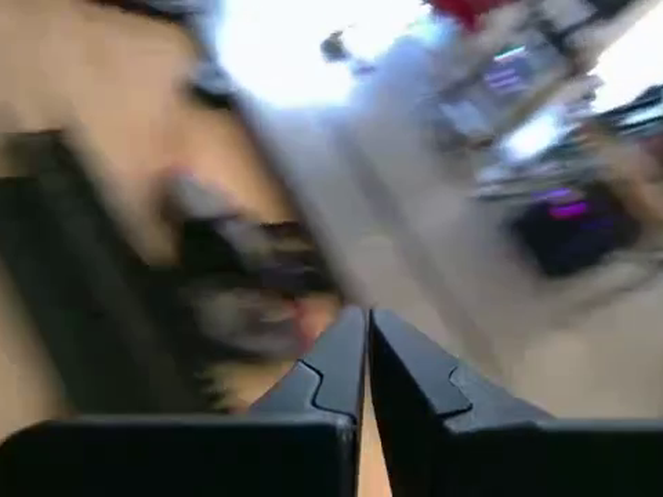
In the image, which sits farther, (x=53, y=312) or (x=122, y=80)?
(x=122, y=80)

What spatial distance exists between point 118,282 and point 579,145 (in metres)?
2.870

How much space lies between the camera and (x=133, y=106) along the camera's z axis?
0.524 m

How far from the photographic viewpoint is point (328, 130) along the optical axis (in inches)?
95.62

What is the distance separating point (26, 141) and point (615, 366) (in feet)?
10.271

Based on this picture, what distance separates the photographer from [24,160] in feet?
1.317

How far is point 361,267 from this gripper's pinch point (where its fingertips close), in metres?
1.883

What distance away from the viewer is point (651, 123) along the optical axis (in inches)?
111.53

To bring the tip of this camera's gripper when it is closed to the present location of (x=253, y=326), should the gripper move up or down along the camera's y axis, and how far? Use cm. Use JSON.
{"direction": "down", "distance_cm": 5.5}

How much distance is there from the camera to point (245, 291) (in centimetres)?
43.7

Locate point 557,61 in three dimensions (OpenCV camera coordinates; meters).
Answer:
(1.396, -1.157, 2.763)

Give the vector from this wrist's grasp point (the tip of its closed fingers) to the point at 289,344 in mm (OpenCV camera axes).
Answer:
(-48, 70, 303)

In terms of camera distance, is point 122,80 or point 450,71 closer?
point 122,80

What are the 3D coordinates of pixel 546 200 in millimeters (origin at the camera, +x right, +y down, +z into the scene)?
(1285, -285, 2681)

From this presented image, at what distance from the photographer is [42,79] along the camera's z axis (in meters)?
0.470

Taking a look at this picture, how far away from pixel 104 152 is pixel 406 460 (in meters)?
0.481

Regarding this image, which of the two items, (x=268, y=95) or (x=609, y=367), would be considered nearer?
(x=268, y=95)

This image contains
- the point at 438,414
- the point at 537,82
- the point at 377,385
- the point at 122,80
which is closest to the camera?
the point at 438,414

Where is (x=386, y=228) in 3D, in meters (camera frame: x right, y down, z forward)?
(0.271, -0.100, 2.237)

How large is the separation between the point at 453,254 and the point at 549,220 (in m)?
0.714

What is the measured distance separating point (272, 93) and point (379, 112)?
0.817 meters

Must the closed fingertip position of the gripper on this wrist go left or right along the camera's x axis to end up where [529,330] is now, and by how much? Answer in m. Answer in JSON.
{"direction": "right", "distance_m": 1.057}

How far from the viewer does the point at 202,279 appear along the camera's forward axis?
0.427m

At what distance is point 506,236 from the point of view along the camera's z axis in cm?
285.2

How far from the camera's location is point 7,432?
11.23 inches

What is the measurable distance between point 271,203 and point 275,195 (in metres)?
0.019

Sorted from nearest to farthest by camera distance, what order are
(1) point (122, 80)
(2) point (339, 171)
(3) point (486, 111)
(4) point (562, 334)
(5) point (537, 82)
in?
(1) point (122, 80)
(2) point (339, 171)
(4) point (562, 334)
(5) point (537, 82)
(3) point (486, 111)
